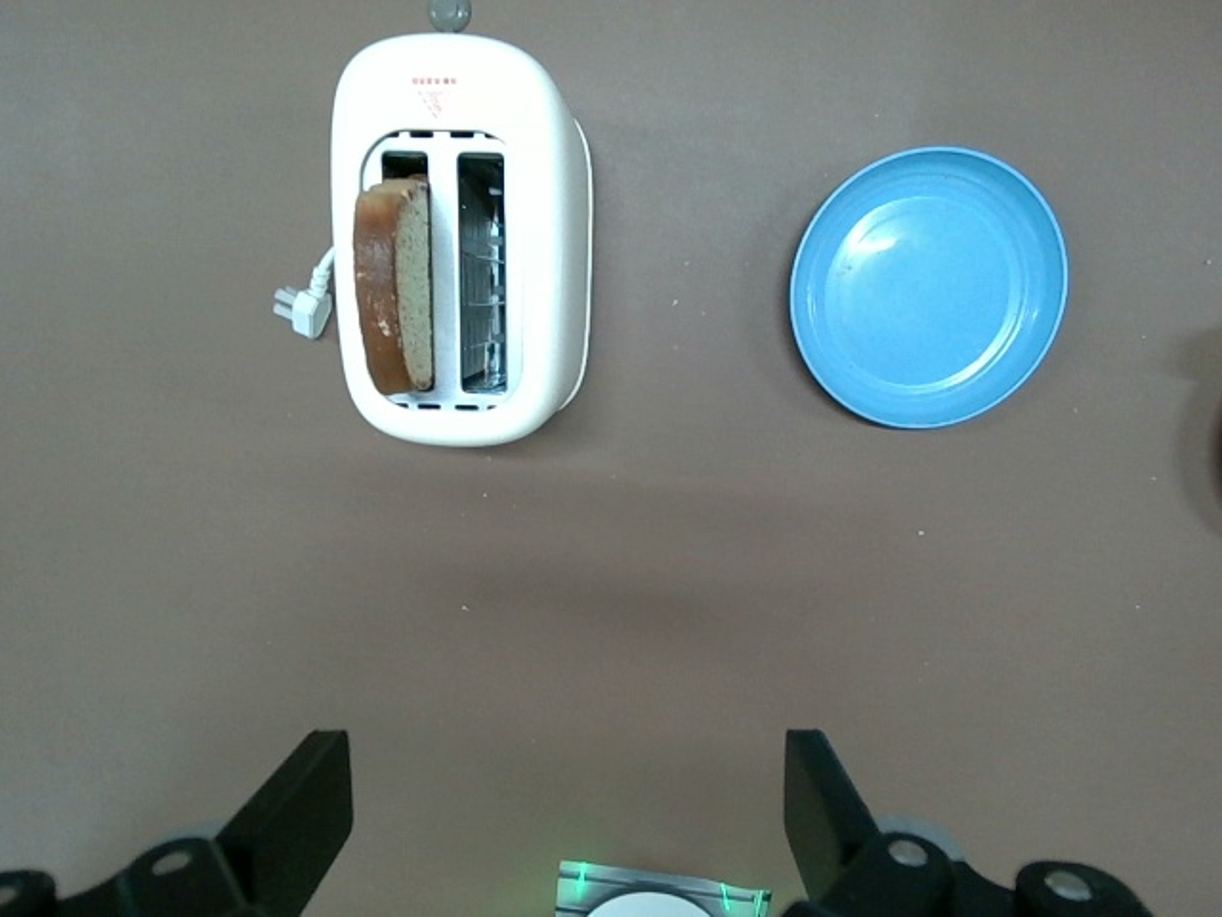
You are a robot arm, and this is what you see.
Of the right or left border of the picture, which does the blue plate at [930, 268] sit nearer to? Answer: Right
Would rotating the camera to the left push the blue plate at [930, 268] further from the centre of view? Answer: Yes
